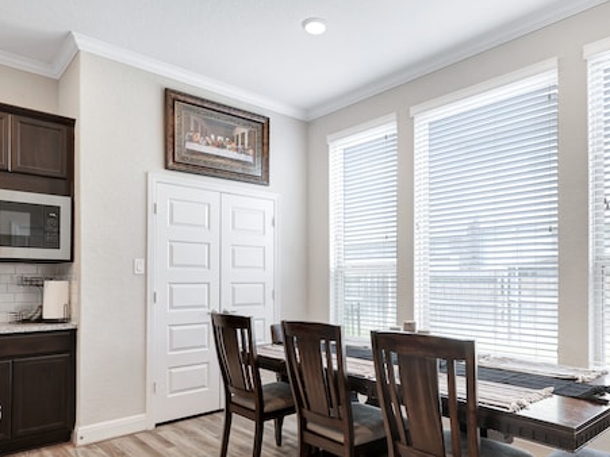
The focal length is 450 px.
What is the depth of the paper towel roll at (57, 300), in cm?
342.0
